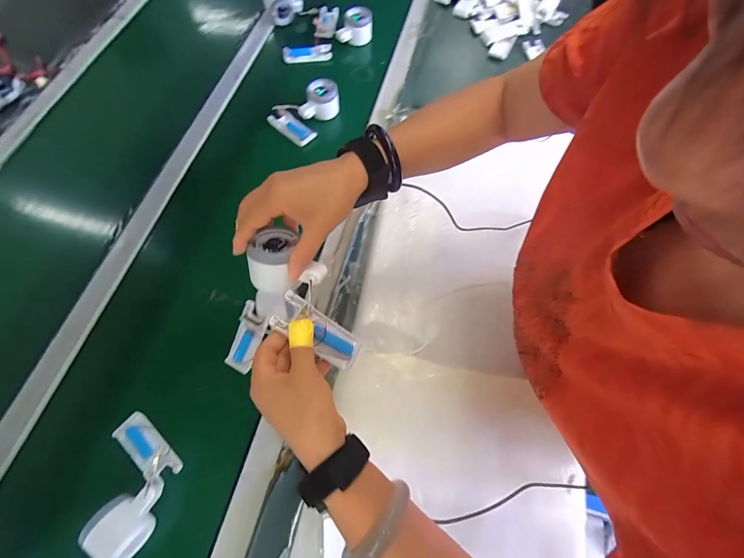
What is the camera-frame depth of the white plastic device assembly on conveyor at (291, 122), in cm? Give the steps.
Opposite edges: (333, 80), (282, 135)
Real size parallel to the image plane ≈ 15.1 cm
Size in pixels = √((333 − 282)² + (135 − 80)²) = 75 px
Focal length ≈ 340 px
Distance from the camera = focal length × real size / size in pixels = 340 × 15.1 / 75 = 68.5 cm
